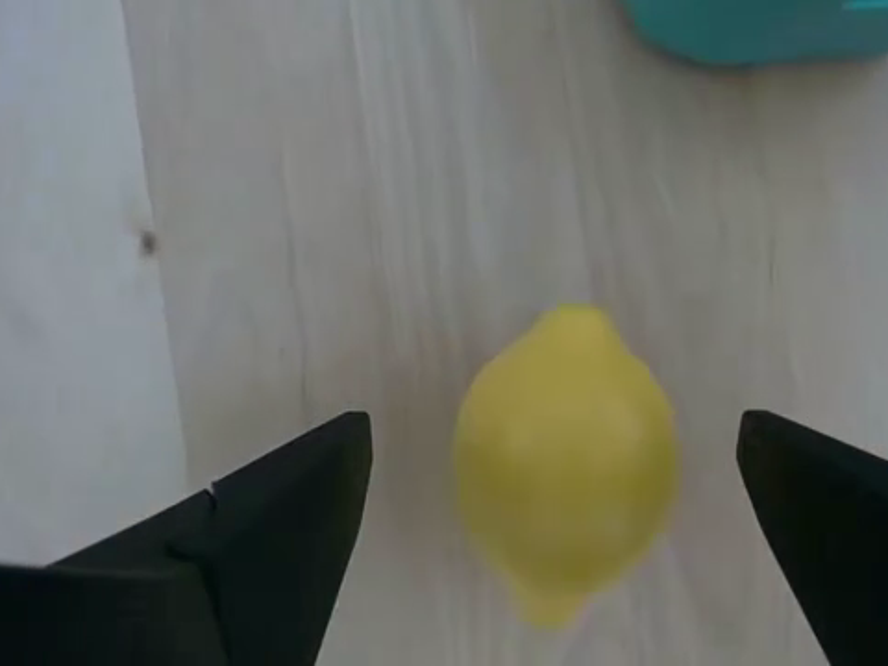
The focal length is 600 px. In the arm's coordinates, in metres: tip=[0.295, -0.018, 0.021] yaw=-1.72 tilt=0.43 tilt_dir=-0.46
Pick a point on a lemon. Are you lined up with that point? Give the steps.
Lemon: pixel (565, 459)
Going straight down, the gripper lands at: (561, 443)
Offset right in the picture ≈ -0.002 m
Offset up in the picture ≈ -0.001 m
Picture right, in the arm's axes = (cos(yaw), sin(yaw)) = (cos(-1.72), sin(-1.72)) = (-0.149, -0.989)
Picture up, in the arm's axes = (-sin(yaw), cos(yaw)) = (0.989, -0.149)
Move = offset right × picture right + offset up × picture up = -0.002 × (-0.149, -0.989) + (-0.001) × (0.989, -0.149) = (-0.001, 0.002) m
New position = tip + move = (0.295, -0.018) + (-0.001, 0.002) = (0.294, -0.016) m
Distance to move = √((-0.001)² + 0.002²) = 0.002 m
Lined up (within 0.02 m)? 0.002 < 0.02, so yes
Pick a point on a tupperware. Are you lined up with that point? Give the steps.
Tupperware: pixel (798, 28)
Going straight down, the gripper lands at: (561, 443)
Offset right in the picture ≈ 0.048 m
Offset up in the picture ≈ 0.080 m
Picture right, in the arm's axes = (cos(yaw), sin(yaw)) = (cos(-1.72), sin(-1.72)) = (-0.149, -0.989)
Picture up, in the arm's axes = (-sin(yaw), cos(yaw)) = (0.989, -0.149)
Move = offset right × picture right + offset up × picture up = 0.048 × (-0.149, -0.989) + 0.080 × (0.989, -0.149) = (0.072, -0.059) m
New position = tip + move = (0.295, -0.018) + (0.072, -0.059) = (0.367, -0.077) m
Distance to move = √(0.072² + (-0.059)²) = 0.093 m
Lined up (within 0.02 m)? 0.093 ≥ 0.02, so no
